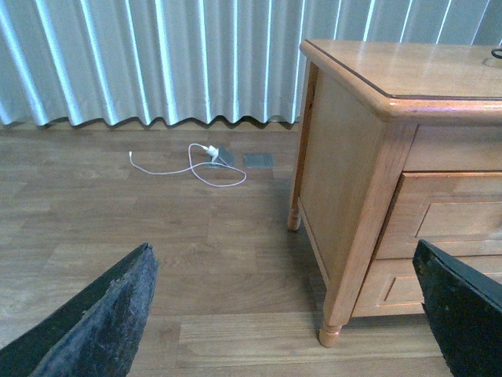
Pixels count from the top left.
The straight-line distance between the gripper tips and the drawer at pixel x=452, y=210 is 41.7 centimeters.
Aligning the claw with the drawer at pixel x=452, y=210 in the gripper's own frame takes 26.6 centimeters right and 16.5 centimeters down.
